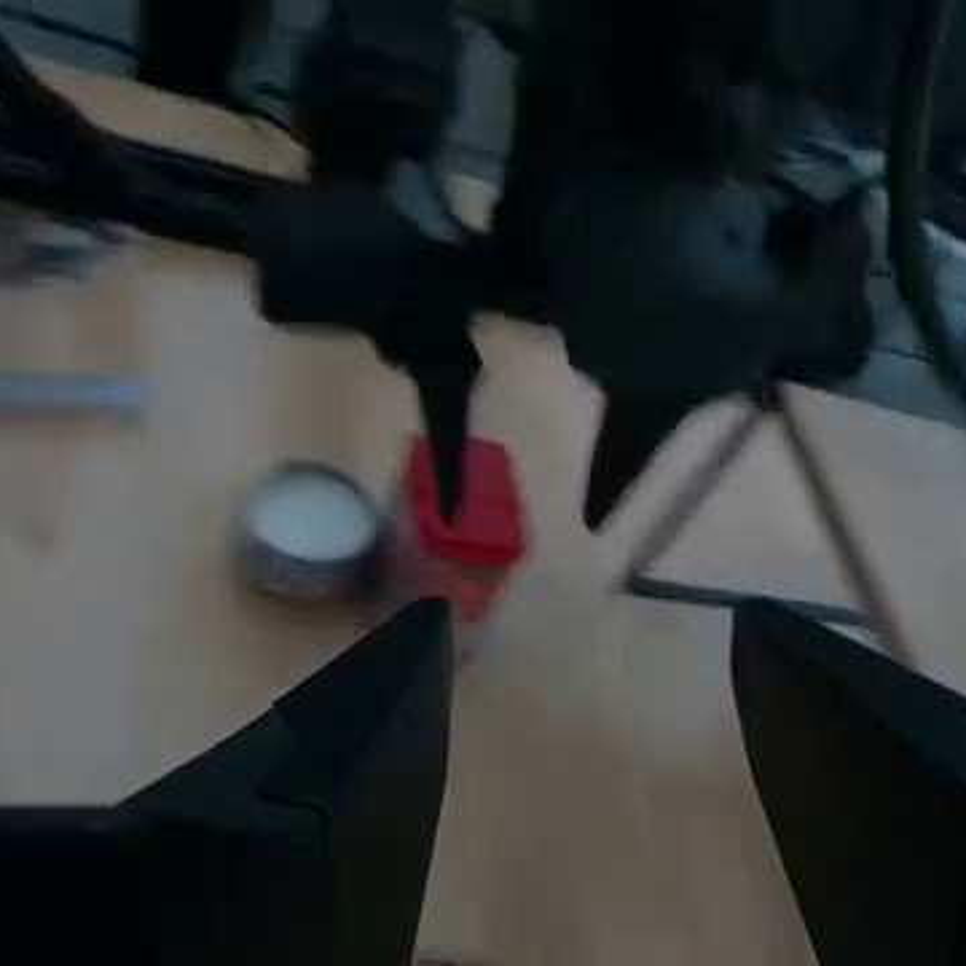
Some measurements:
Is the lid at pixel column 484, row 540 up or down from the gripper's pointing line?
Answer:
down
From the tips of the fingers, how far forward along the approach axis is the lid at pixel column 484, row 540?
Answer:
21.1 centimetres
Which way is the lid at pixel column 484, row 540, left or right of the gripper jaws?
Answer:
left
